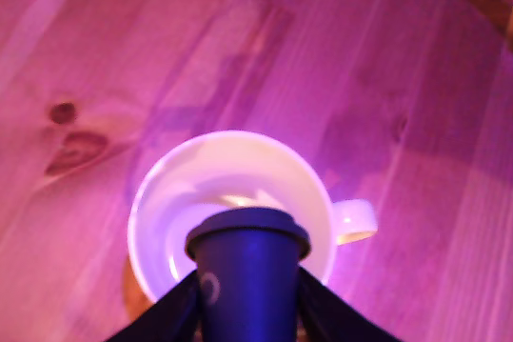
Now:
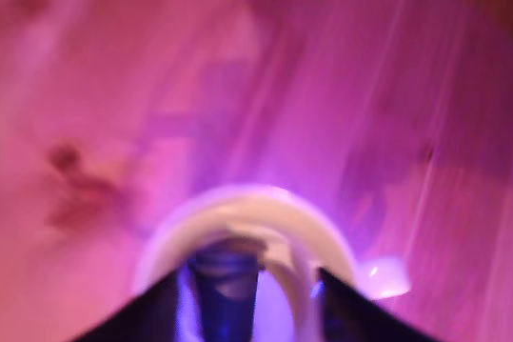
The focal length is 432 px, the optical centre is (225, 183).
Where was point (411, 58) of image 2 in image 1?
[390, 37]
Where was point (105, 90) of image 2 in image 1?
[104, 53]
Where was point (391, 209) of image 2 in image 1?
[366, 172]
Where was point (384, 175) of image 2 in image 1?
[361, 142]
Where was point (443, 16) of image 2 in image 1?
[421, 1]
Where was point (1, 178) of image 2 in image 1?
[3, 129]
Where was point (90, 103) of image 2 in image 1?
[90, 64]
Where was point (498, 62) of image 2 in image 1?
[469, 44]
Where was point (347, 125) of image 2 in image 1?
[329, 95]
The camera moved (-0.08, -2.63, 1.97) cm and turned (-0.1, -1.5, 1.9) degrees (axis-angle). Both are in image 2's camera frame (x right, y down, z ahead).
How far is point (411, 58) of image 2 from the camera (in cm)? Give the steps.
Same point in image 1: (390, 37)
Lens distortion: small
With the camera's turn undone = (390, 37) rotated by (0.1, 1.5, -1.9) degrees = (398, 29)
Shift in y = 29 − 58 = -29 px
Pixels from centre = 29 − 183 = -154 px
Depth = (focal length × move down − pixels from centre × move ahead) ÷ shift = (432 × (-2.63) − (-154) × 1.97) ÷ (-29) = (-1136.16 − (-303.38)) ÷ (-29) = -832.78 ÷ (-29) = 28.7 cm
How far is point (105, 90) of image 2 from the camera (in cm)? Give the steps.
Same point in image 1: (104, 53)
Lens distortion: small
With the camera's turn undone = (104, 53) rotated by (0.1, 1.5, -1.9) degrees = (112, 57)
Shift in y = 57 − 90 = -33 px
Pixels from centre = 57 − 183 = -126 px
Depth = (focal length × move down − pixels from centre × move ahead) ÷ shift = (432 × (-2.63) − (-126) × 1.97) ÷ (-33) = (-1136.16 − (-248.22)) ÷ (-33) = -887.94 ÷ (-33) = 26.9 cm
